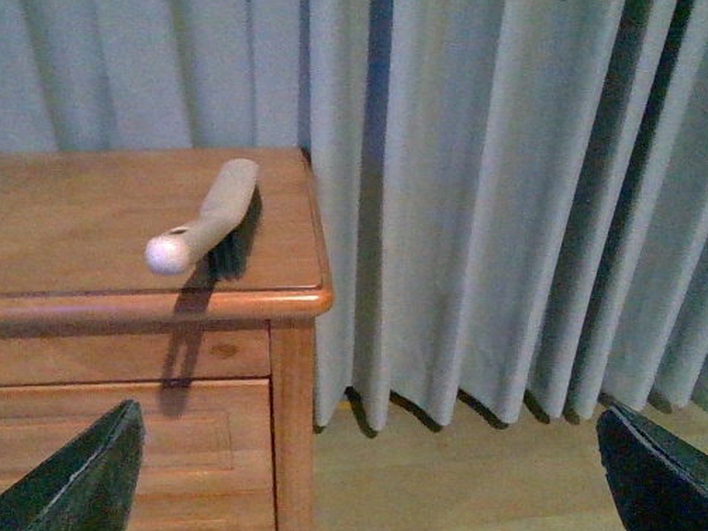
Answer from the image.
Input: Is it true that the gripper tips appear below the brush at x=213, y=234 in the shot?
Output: yes
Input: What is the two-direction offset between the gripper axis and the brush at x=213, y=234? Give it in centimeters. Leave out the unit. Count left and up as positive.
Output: (8.9, -9.9)
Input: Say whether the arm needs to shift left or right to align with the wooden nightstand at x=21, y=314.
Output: left
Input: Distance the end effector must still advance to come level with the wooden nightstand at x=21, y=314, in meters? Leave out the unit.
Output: 0.285
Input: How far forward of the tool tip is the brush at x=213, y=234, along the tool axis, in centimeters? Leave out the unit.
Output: 30.7
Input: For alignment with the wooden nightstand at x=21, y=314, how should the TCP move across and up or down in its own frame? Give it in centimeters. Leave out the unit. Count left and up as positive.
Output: (23.7, -15.5)
